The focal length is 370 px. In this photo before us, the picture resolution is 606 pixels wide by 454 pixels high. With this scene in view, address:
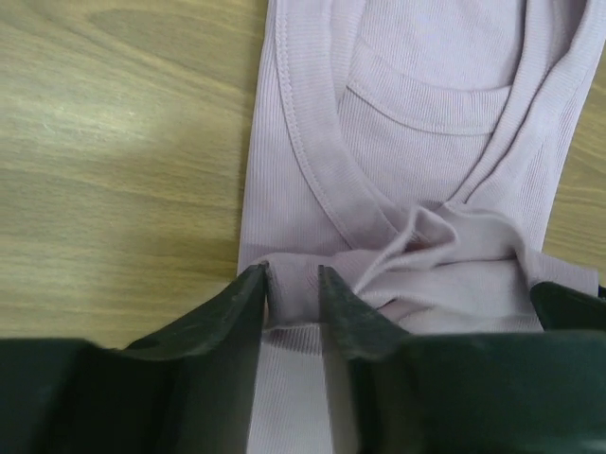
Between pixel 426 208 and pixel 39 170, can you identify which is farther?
pixel 426 208

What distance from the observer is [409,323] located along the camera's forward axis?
0.189 metres

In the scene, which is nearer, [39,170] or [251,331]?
[251,331]

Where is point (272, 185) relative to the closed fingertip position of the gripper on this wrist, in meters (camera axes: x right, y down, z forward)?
(-0.010, -0.038, 0.025)

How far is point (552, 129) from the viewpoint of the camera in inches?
8.98

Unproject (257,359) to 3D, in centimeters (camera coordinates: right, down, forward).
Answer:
(-1.6, 4.2, 12.2)

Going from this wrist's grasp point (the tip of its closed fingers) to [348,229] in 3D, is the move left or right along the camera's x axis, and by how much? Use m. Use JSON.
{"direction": "right", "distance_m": 0.028}

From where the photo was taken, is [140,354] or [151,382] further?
[140,354]

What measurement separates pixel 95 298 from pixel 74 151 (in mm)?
64

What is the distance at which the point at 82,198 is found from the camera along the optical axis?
0.156m

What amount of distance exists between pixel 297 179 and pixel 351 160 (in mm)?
29

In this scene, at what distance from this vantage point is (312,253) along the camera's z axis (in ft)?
0.617

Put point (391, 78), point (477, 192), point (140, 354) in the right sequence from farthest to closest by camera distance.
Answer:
1. point (477, 192)
2. point (391, 78)
3. point (140, 354)

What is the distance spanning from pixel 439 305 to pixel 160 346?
0.149 m

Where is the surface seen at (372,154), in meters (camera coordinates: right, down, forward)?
(0.035, -0.041, 0.193)

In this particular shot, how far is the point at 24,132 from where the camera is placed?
0.145m

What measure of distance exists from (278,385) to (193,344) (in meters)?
0.138

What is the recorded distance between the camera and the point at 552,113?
22.5cm

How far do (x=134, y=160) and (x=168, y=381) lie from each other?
135mm

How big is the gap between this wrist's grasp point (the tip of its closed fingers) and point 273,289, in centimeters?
1.9

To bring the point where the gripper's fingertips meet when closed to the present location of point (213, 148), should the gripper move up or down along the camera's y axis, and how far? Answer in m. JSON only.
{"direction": "up", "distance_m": 0.055}

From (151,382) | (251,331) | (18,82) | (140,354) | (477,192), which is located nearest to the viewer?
(151,382)

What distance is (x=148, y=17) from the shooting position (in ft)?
0.497

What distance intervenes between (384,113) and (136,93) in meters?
0.118

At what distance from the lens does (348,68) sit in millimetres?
177

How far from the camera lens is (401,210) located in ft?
0.654

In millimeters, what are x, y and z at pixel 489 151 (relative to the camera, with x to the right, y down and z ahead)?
(109, -48, 219)
